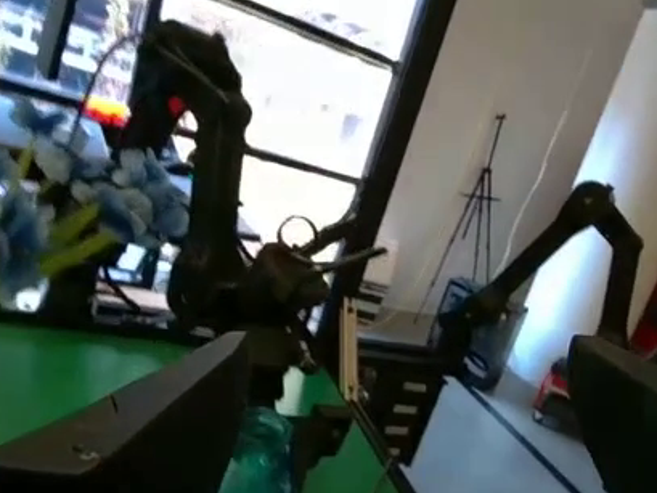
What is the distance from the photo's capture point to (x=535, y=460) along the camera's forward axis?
2.483 metres

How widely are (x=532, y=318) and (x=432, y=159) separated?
4.753 ft

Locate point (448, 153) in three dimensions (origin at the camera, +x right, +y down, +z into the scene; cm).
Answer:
(63.9, -48.9, 272.2)

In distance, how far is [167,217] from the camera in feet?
0.934

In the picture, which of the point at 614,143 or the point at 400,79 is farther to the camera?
the point at 614,143

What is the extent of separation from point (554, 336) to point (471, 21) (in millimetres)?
1992

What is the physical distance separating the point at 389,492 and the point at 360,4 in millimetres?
2294

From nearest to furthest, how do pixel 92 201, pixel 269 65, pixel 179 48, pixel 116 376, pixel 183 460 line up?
pixel 183 460
pixel 92 201
pixel 179 48
pixel 116 376
pixel 269 65

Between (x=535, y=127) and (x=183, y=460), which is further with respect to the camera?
(x=535, y=127)

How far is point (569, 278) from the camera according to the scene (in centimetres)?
320.9

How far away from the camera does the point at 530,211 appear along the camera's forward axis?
2.923 meters

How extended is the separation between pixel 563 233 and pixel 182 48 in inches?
26.74

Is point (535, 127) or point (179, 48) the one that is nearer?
point (179, 48)

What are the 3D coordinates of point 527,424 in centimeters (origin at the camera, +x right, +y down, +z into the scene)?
(114.0, 101.9, 285.6)

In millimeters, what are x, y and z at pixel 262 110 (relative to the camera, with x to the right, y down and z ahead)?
(-300, -633, 2470)

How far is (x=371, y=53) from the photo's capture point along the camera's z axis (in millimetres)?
2462

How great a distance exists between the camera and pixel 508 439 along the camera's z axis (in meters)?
2.613

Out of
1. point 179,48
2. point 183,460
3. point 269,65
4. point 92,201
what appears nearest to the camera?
point 183,460

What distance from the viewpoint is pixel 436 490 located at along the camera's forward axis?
201.0 cm

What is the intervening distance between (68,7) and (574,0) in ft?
8.348

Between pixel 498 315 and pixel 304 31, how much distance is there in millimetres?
1876

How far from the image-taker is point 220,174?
0.491m

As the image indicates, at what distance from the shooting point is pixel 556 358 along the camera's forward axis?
3037 millimetres
